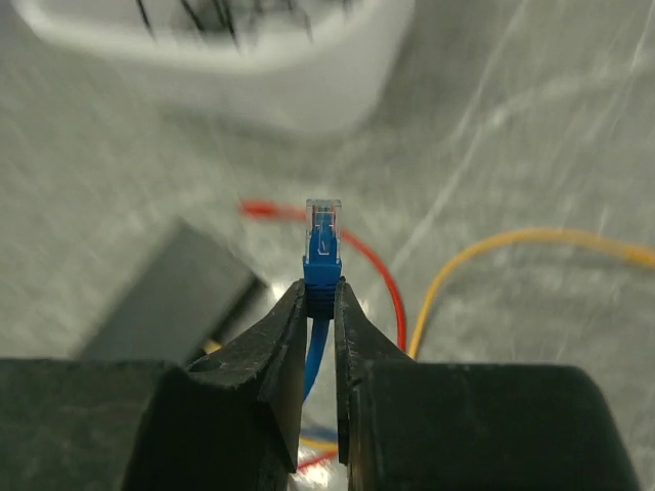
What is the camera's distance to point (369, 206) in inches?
14.80

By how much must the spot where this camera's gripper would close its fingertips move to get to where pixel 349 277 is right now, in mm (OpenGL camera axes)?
(18, -12, -208)

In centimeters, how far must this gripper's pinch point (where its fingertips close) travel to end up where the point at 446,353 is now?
20.5

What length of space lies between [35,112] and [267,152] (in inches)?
13.84

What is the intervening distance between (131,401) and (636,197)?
1.307 ft

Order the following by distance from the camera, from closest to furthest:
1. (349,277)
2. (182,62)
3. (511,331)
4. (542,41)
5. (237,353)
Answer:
(237,353) < (182,62) < (511,331) < (349,277) < (542,41)

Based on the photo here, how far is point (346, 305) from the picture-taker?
117 millimetres

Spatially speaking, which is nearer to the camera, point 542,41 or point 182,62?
point 182,62

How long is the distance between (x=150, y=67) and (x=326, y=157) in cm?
17.5

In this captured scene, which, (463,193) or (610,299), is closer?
(610,299)

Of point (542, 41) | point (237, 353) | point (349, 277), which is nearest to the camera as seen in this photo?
point (237, 353)

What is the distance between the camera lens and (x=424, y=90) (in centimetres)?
40.6

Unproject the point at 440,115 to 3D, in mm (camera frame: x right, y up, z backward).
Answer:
(103, 125, -392)

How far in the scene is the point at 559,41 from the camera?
392mm

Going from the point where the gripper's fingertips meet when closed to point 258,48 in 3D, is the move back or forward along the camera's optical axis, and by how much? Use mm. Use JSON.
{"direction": "forward", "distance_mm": 119}

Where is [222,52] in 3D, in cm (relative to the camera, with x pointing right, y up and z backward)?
(-7.7, 13.0, -27.3)

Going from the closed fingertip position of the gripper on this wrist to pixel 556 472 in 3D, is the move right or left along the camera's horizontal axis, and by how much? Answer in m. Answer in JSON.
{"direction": "right", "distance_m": 0.021}

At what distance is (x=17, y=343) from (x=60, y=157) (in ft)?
0.730

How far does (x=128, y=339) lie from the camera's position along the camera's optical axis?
1.168 feet

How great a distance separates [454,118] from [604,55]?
150 millimetres

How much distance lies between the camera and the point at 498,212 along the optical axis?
34.8cm

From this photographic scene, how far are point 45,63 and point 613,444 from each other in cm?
72.7

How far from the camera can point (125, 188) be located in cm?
44.8

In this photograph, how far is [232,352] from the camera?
0.084 metres

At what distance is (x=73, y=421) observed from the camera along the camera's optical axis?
3.1 cm

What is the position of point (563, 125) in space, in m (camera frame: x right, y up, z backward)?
(0.207, 0.107, -0.362)
